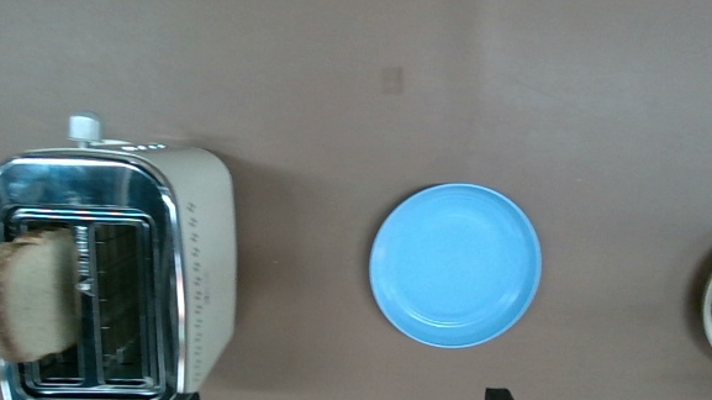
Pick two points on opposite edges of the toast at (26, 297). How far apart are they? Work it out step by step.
Physical size ≈ 9.7 cm
Edges: (24, 234), (30, 361)
Apparent size = sqrt((30 - 24)^2 + (361 - 234)^2) = 127 px
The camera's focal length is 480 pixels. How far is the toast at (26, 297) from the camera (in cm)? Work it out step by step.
Distance = focal length * physical size / apparent size = 480 * 9.7 / 127 = 36.7 cm
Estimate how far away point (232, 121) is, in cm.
53.6
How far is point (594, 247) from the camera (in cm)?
57.9
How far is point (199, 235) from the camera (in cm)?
41.9
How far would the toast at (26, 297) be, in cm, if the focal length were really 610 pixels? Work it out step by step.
Distance = focal length * physical size / apparent size = 610 * 9.7 / 127 = 46.6 cm
